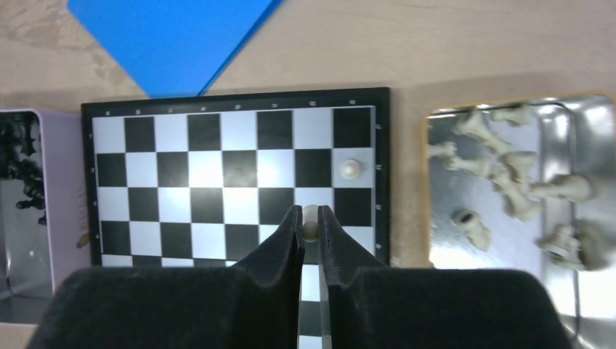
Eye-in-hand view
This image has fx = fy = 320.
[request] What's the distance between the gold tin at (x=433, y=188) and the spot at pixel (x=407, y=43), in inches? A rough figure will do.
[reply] 5 inches
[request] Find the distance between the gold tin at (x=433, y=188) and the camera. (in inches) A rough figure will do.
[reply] 10 inches
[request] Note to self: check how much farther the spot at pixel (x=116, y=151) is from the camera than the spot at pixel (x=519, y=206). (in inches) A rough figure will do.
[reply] 2 inches
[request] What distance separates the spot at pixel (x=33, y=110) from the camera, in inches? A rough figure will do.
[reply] 10 inches
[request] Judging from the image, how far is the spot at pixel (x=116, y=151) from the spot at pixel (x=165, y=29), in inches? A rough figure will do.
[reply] 5 inches
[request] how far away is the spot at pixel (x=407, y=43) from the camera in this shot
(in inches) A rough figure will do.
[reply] 10 inches
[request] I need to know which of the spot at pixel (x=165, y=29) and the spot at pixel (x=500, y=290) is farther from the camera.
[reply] the spot at pixel (x=165, y=29)
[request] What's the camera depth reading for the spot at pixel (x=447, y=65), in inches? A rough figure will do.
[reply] 10 inches
